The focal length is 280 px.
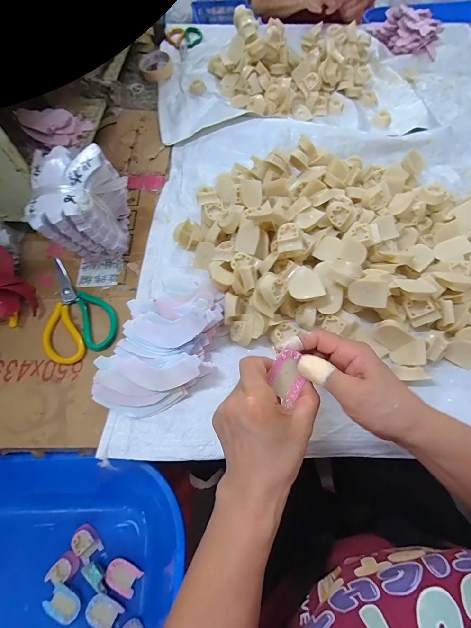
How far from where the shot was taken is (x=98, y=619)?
0.436 meters

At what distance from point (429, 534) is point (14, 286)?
67.1cm

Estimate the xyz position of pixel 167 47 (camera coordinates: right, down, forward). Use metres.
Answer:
(-0.192, -0.752, 0.788)

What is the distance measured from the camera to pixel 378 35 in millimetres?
795

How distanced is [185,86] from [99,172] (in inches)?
18.83

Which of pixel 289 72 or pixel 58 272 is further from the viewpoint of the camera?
pixel 289 72

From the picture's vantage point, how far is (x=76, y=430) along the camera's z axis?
363mm

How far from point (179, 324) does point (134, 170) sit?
1.304 feet

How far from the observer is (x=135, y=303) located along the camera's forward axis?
41.9 cm

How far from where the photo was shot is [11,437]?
0.358 m

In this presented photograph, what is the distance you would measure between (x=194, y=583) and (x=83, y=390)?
0.884ft

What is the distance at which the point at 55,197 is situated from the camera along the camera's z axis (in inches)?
15.03

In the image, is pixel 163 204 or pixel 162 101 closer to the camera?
pixel 163 204

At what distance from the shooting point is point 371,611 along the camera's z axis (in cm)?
17.1

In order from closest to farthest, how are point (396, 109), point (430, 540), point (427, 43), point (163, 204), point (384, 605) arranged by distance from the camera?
1. point (384, 605)
2. point (430, 540)
3. point (163, 204)
4. point (396, 109)
5. point (427, 43)

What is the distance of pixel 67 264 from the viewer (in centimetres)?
48.3

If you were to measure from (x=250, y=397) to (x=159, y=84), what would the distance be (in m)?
0.851

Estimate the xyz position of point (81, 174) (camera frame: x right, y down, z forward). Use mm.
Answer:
(-215, -196, 391)

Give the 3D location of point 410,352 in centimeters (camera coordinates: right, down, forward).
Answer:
(23.5, 5.2, 37.6)

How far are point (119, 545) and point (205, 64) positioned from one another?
3.604 ft

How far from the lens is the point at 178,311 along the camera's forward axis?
1.278ft

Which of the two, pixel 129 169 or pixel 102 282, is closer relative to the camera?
pixel 102 282

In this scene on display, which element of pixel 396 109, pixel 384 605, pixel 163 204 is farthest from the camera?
pixel 396 109
